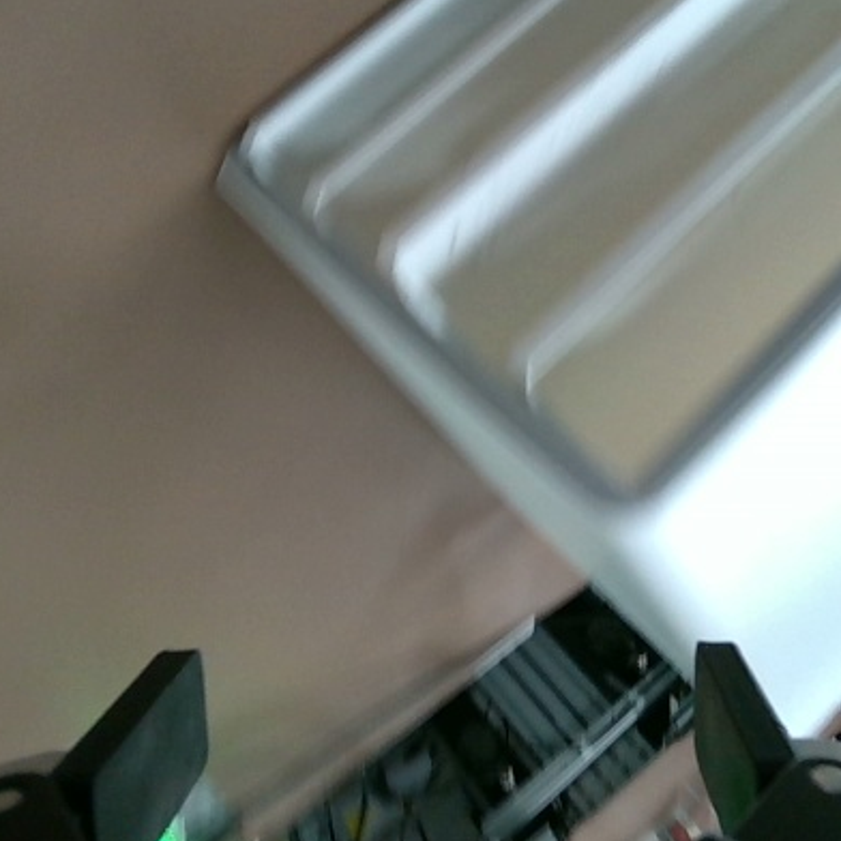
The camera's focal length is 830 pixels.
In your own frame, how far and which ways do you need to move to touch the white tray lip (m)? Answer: 0.090 m left; 0.102 m up; 0.200 m forward
